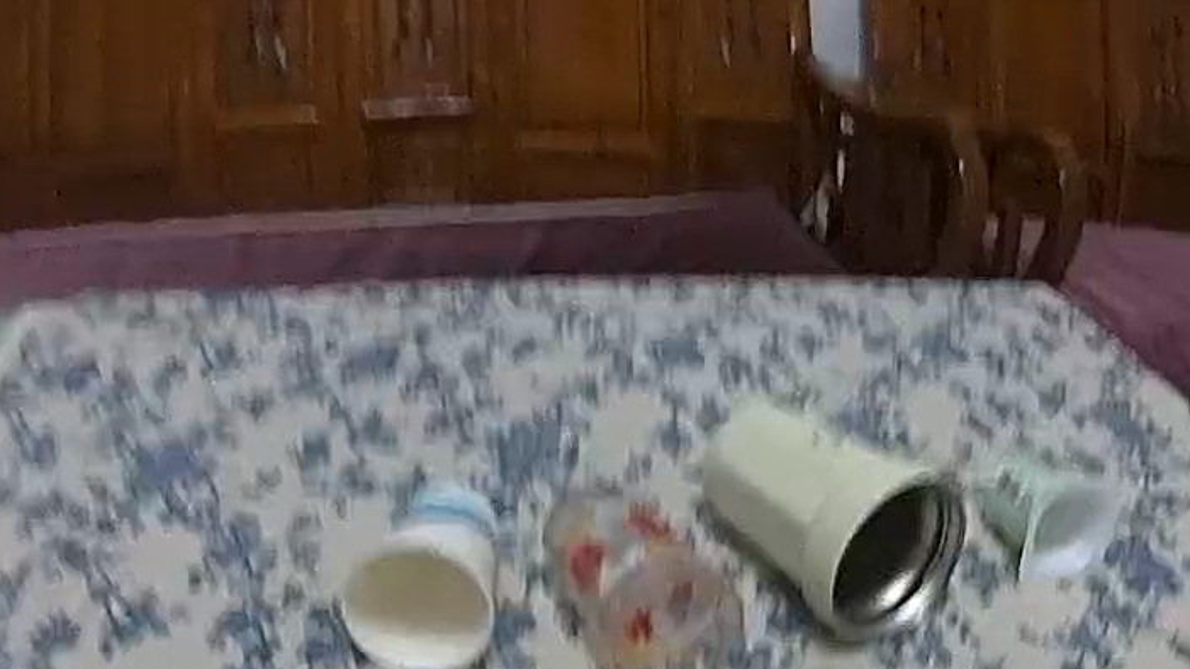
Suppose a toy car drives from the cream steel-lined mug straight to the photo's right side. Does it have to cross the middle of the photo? No
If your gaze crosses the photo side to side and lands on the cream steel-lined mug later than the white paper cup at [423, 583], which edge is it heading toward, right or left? Right
